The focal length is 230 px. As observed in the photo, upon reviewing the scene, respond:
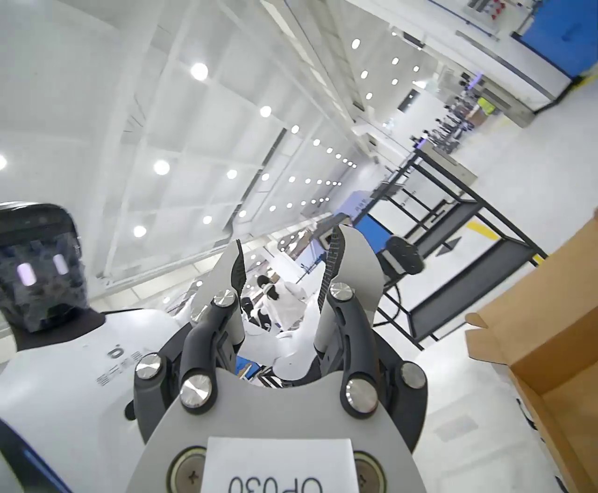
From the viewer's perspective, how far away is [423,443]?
33.1cm

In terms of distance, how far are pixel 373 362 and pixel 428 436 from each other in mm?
409

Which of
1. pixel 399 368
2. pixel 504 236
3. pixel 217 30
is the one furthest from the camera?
pixel 217 30

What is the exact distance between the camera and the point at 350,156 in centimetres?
608.5

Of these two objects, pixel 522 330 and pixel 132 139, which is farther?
pixel 132 139

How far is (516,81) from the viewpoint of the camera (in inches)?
86.52

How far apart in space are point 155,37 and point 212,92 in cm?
92.7

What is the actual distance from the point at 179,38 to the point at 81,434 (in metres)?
3.509

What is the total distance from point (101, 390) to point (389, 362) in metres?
0.372

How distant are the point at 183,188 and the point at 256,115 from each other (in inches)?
70.62

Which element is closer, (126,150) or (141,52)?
(141,52)

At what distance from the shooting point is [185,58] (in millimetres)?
2640

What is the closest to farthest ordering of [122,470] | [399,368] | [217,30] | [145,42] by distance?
[399,368], [122,470], [145,42], [217,30]

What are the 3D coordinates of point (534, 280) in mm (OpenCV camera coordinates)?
(496, 73, 416)

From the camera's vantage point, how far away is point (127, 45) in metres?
2.111

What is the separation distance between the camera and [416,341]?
108.7 cm

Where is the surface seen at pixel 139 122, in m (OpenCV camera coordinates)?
(-1.822, -1.497, 2.720)

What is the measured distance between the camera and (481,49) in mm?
2209

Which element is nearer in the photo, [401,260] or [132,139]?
[401,260]

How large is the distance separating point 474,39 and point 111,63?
390.0 cm

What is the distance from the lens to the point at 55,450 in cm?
22.6

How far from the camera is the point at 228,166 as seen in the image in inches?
166.26

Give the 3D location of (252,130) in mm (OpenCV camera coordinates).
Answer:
(-667, -2059, 4085)
